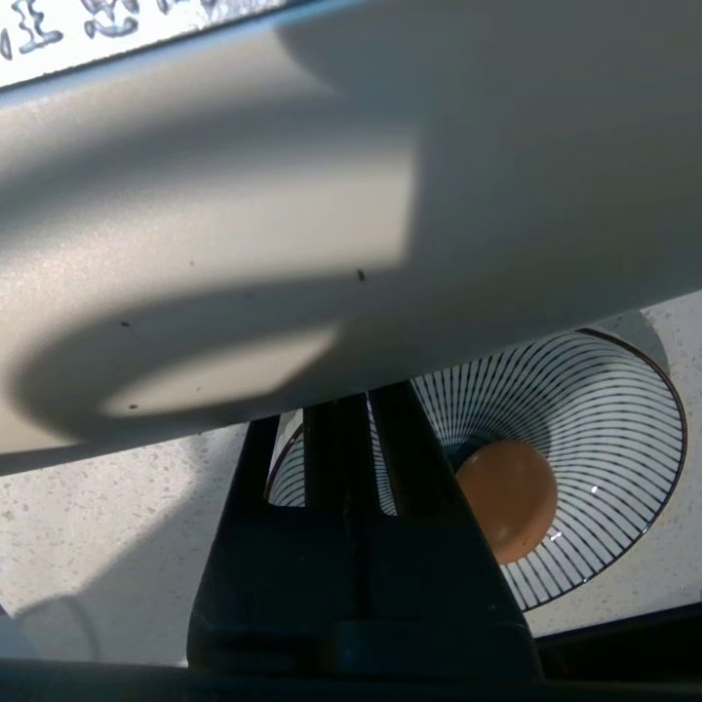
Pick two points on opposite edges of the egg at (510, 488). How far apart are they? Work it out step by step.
Actual span ~ 4.5 cm
Endpoints: (488, 444), (538, 543)
Span in the image = sqrt((538 - 488)**2 + (543 - 444)**2) = 111 px
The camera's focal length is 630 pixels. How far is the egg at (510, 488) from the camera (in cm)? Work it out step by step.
Depth = focal length * actual span / span in the image = 630 * 4.5 / 111 = 25.5 cm
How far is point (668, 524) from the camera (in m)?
0.331
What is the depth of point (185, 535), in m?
0.303
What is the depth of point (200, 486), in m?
0.286
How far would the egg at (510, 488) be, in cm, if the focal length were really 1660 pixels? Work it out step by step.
Depth = focal length * actual span / span in the image = 1660 * 4.5 / 111 = 67.3 cm
